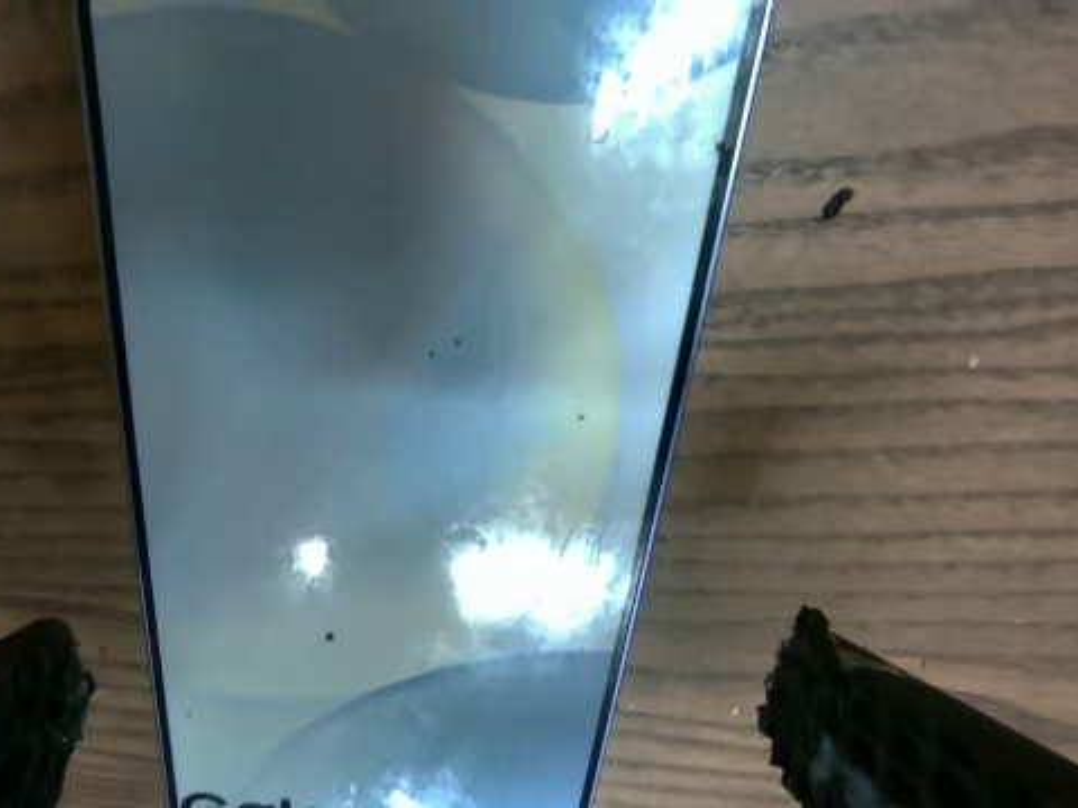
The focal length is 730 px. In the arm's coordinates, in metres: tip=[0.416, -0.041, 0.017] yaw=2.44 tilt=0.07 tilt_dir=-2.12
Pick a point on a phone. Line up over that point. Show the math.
Phone: pixel (394, 405)
Where the gripper would land: (437, 594)
Offset right in the image: about -0.006 m
Offset up in the image: about 0.032 m
Image right, in the arm's axes = (cos(yaw), sin(yaw)) = (cos(2.44), sin(2.44)) = (-0.764, 0.645)
Image up, in the arm's axes = (-sin(yaw), cos(yaw)) = (-0.645, -0.764)
Move = offset right * image right + offset up * image up = -0.006 * (-0.764, 0.645) + 0.032 * (-0.645, -0.764) = (-0.016, -0.028) m
New position = tip + move = (0.416, -0.041) + (-0.016, -0.028) = (0.400, -0.069) m
Distance to move = sqrt((-0.016)^2 + (-0.028)^2) = 0.032 m
Lined up to begin with (within 0.02 m)? 0.032 >= 0.02, so no
